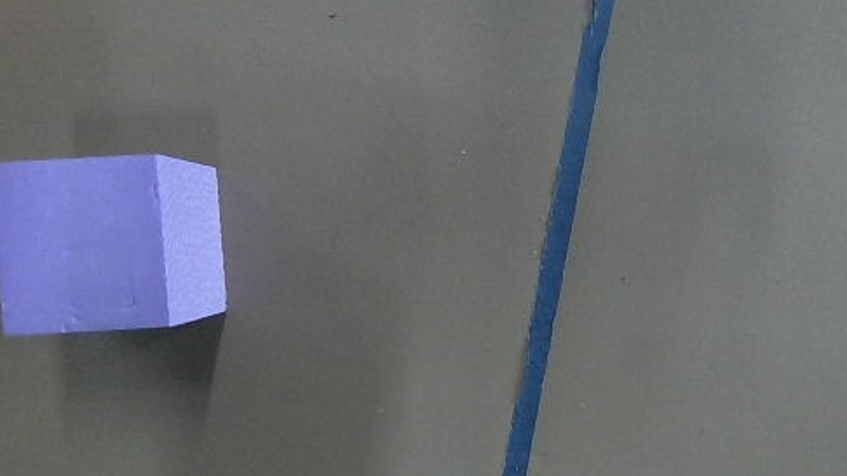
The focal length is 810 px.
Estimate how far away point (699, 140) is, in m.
0.336
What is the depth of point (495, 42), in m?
0.335
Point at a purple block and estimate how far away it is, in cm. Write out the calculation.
Location: (103, 244)
Opposite edges: (102, 155), (113, 329)
Size in the image = sqrt((113 - 102)^2 + (329 - 155)^2) = 174 px
Real size ≈ 6.1 cm
Distance = focal length * real size / size in the image = 810 * 6.1 / 174 = 28.4 cm
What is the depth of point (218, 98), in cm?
33.8
